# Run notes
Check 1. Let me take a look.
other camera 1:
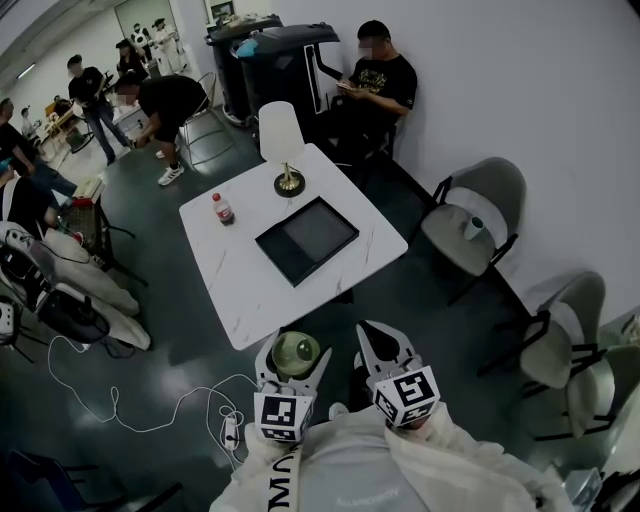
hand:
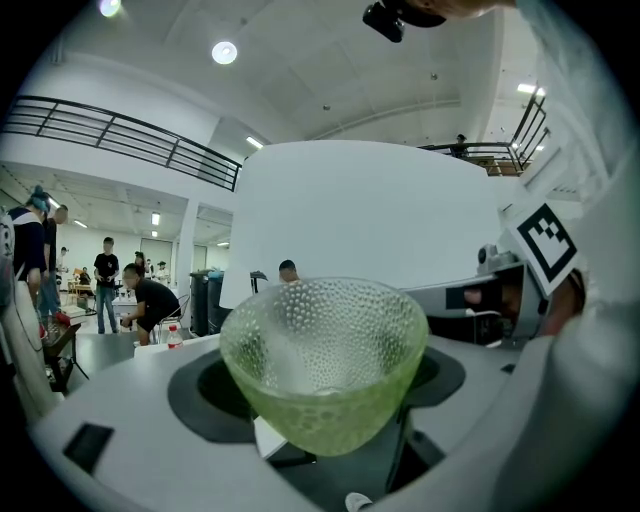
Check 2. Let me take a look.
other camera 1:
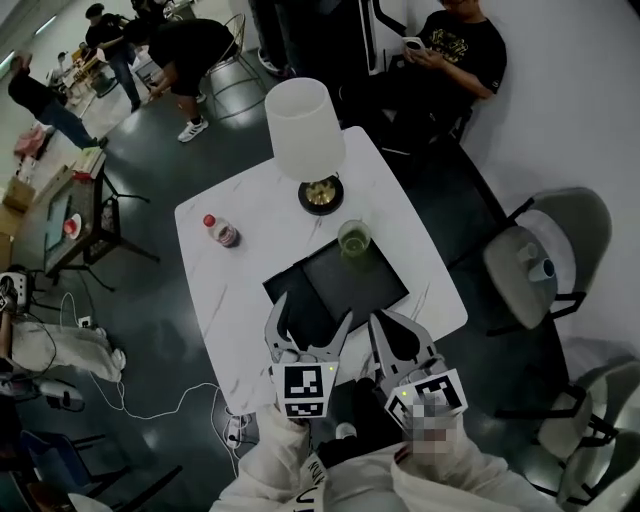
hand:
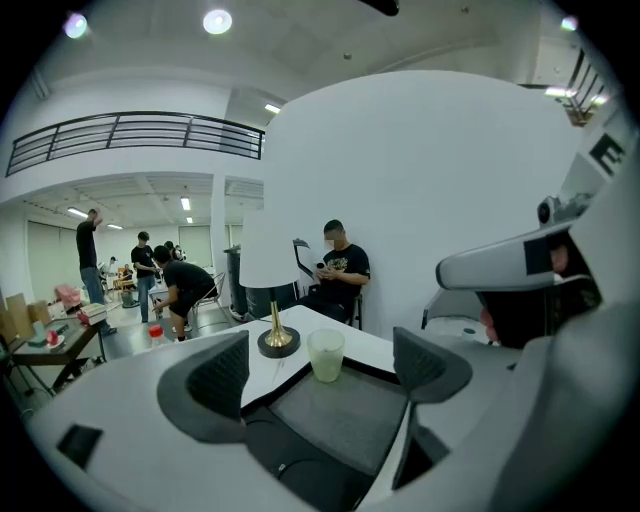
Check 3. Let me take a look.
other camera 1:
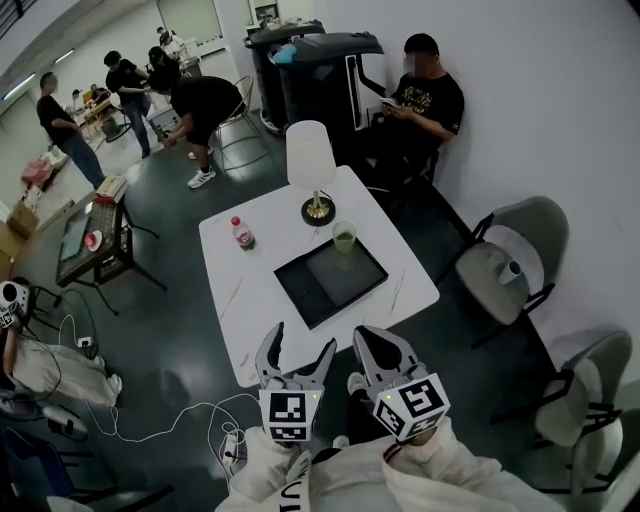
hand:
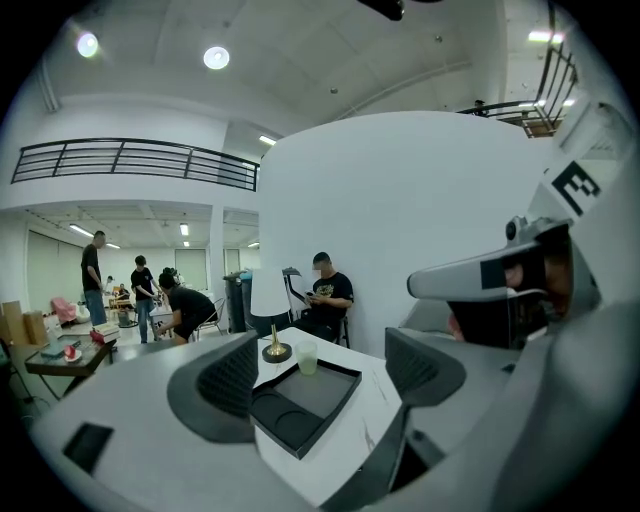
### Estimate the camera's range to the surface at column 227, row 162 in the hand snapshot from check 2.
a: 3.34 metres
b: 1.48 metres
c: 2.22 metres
c

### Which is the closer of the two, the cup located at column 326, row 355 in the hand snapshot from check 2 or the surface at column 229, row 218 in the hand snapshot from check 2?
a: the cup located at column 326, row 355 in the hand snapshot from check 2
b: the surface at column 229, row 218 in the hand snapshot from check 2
a

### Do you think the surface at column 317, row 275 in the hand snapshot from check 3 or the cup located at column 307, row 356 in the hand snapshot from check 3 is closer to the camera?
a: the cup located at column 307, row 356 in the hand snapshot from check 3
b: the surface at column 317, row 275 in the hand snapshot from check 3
a

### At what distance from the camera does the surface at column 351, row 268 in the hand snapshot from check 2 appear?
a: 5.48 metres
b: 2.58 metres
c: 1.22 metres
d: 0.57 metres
c

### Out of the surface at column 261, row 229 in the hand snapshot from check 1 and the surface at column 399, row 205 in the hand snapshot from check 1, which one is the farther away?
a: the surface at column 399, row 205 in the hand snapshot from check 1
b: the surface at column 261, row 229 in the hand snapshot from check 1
b

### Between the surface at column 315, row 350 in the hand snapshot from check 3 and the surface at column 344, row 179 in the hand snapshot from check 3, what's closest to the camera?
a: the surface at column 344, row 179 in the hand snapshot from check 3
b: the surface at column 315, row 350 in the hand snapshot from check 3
b

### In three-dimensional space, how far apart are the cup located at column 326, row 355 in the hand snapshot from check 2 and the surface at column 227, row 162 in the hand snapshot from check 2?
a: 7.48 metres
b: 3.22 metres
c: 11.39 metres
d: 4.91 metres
b

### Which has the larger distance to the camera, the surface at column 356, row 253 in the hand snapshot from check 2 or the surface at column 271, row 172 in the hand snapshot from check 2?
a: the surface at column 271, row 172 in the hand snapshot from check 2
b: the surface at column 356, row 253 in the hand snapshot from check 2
a

